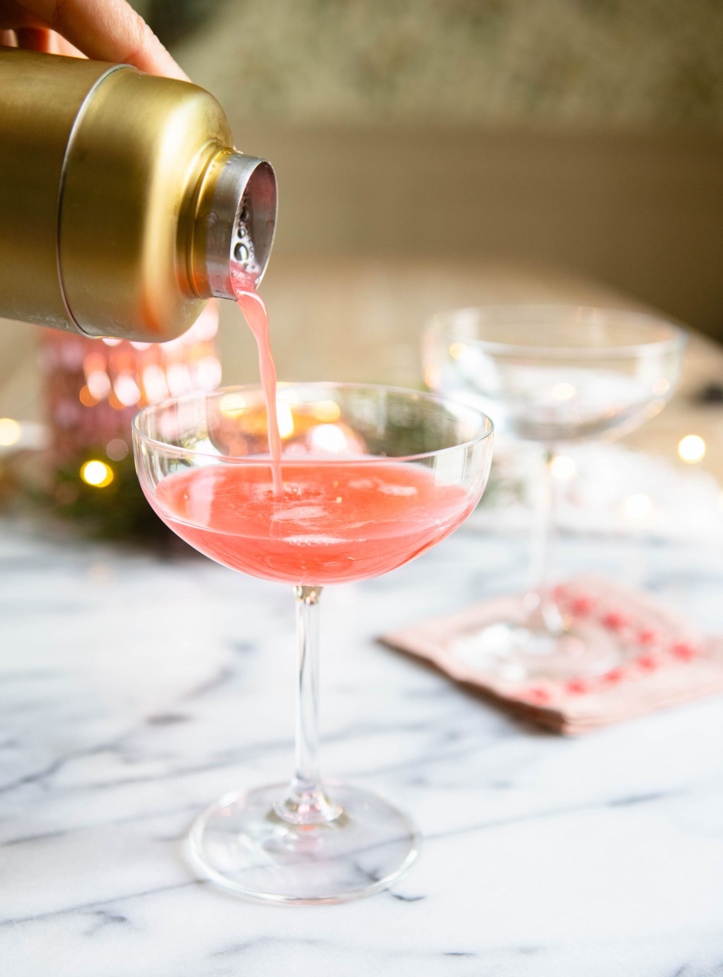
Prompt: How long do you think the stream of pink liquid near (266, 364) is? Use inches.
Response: roughly 2.7 in

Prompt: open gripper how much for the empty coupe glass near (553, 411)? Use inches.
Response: roughly 3.6 in

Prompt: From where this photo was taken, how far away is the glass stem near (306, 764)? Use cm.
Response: roughly 49.9 cm

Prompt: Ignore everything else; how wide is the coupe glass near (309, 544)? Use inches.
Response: roughly 3.5 in

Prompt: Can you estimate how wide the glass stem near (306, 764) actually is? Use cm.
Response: roughly 0.7 cm

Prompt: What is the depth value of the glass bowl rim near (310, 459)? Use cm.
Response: roughly 49.1 cm

